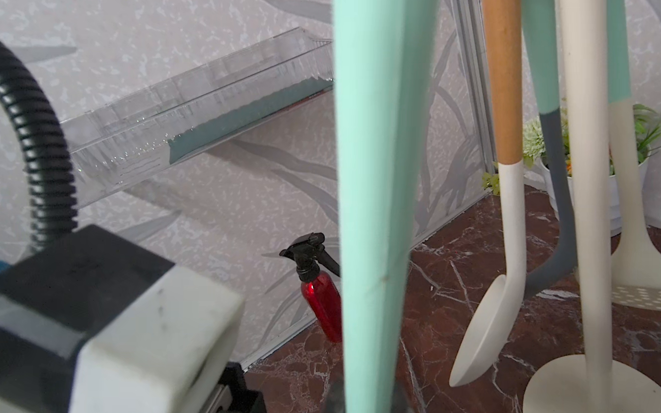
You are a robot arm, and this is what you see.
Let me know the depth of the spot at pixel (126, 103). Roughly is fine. The spot at pixel (126, 103) sits about 46cm away.
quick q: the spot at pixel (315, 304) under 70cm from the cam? Yes
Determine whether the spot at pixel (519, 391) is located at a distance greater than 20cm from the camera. Yes
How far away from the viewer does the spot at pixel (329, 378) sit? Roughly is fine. 48cm from the camera.
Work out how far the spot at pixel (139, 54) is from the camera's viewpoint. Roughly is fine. Roughly 46cm from the viewpoint.
